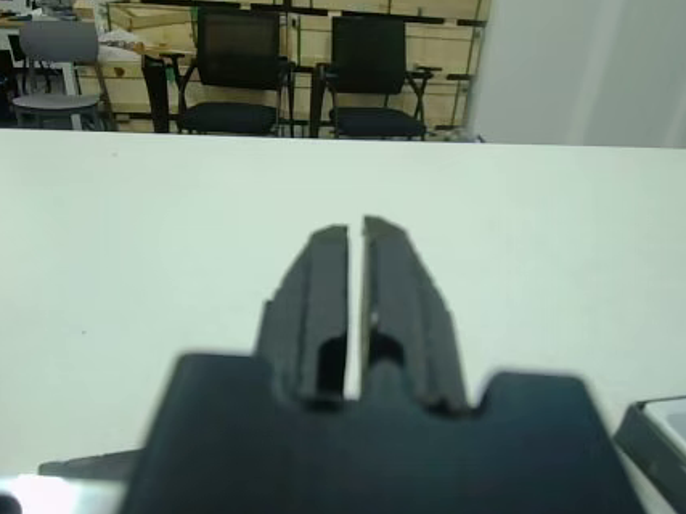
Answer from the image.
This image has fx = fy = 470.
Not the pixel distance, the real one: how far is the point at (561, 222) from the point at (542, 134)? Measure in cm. 241.7
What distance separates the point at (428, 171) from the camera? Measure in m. 0.536
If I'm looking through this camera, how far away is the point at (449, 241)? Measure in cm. 37.1
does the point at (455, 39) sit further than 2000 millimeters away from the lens yes
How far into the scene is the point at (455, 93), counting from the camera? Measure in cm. 265.1
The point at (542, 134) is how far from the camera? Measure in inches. 101.6
